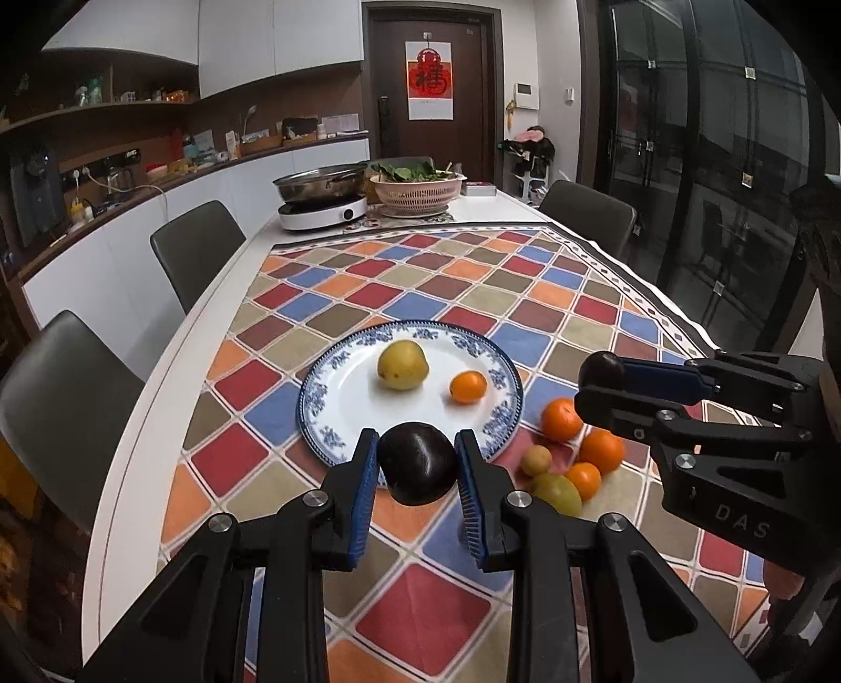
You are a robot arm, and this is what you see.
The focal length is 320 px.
<question>Suppose the small orange at (603,449) slid a tiny bit left within the picture. Would its on-screen distance from the yellow-green round fruit at (401,366) grow?</question>
<answer>no</answer>
<question>To remove the small orange at (603,449) from the shot by discarding one half, right or left, which half goes?</question>
<answer>right</answer>
